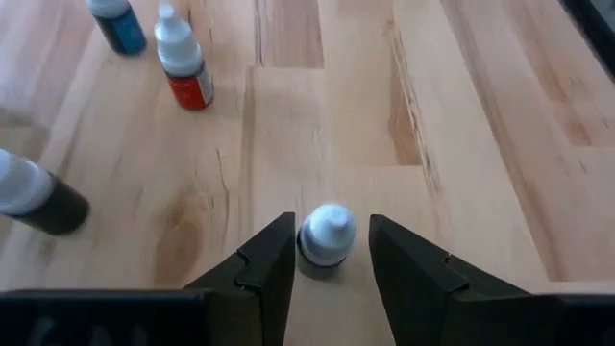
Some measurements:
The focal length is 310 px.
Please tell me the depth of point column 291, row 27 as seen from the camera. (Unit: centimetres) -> 19.6 centimetres from the camera.
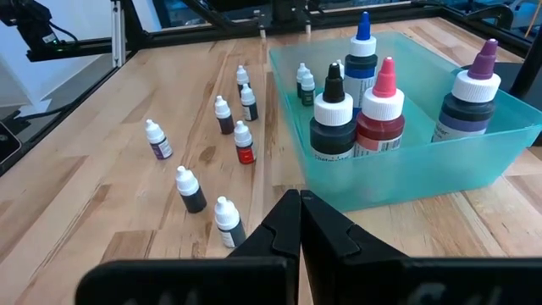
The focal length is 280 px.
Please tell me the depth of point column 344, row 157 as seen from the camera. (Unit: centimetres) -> 21.3 centimetres from the camera.
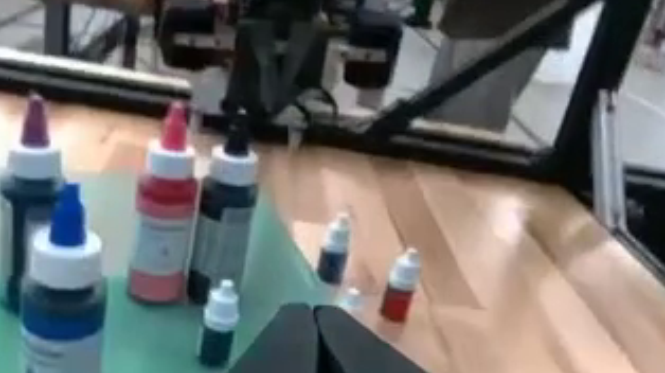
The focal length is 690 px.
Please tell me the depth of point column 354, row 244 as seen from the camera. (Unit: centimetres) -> 54.3 centimetres from the camera.
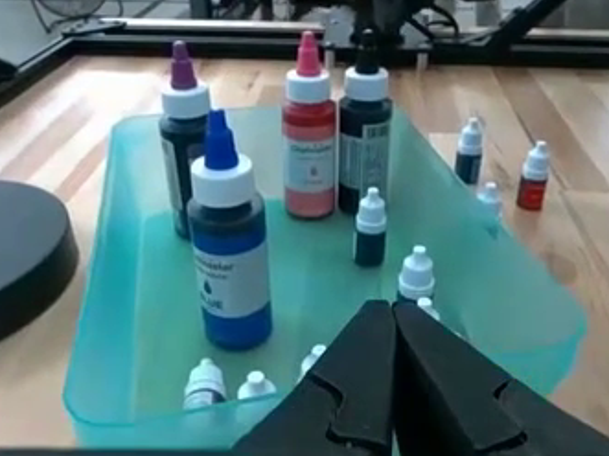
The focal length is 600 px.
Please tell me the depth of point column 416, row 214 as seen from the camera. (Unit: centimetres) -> 36.1 centimetres from the camera.
